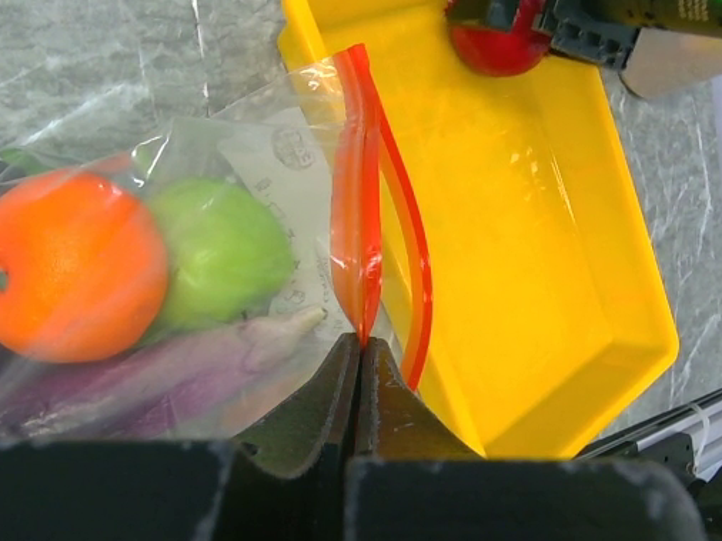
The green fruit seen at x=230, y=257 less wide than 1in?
No
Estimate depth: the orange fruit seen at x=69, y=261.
It's roughly 9in from the lens.
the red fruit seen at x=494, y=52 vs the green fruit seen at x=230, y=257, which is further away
The red fruit lies farther out.
